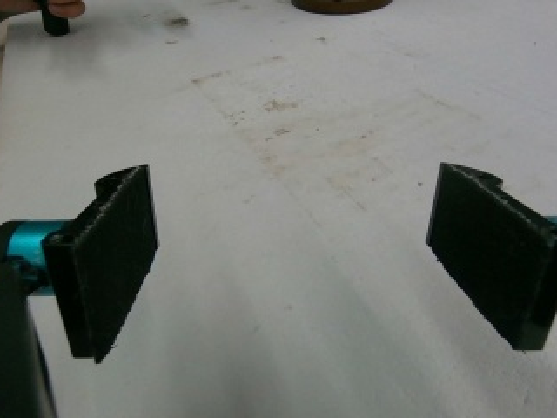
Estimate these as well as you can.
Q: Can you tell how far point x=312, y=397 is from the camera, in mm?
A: 114 mm.
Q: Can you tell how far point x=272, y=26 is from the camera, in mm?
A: 351 mm.
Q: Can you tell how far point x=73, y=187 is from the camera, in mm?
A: 195 mm.
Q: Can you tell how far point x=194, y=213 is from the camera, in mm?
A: 175 mm.
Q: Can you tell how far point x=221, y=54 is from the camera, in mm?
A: 311 mm.
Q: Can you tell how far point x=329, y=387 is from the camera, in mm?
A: 116 mm.
